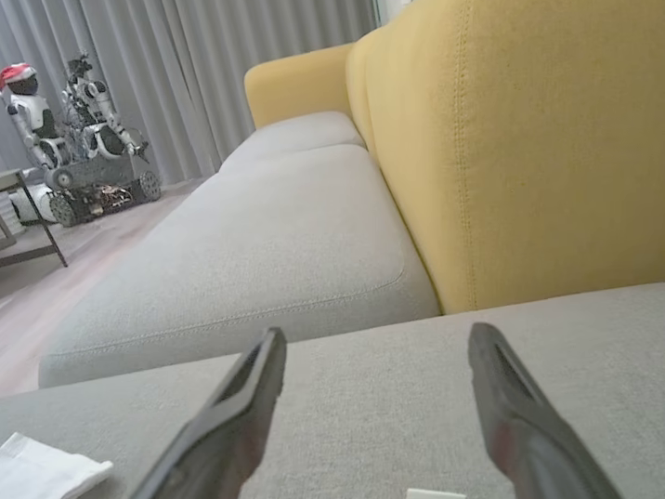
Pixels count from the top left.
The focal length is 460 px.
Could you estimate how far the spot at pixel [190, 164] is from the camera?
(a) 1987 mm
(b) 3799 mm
b
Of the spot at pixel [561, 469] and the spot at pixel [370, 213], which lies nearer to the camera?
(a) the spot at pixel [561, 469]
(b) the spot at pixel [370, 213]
a
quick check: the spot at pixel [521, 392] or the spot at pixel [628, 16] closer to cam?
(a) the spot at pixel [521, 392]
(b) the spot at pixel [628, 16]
a
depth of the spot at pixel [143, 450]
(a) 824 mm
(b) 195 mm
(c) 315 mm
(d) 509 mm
c
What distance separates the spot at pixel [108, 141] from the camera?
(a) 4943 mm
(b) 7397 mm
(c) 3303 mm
c
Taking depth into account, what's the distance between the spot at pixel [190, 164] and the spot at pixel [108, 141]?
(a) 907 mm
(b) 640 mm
b
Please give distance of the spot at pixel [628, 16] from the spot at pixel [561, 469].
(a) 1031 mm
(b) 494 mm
b
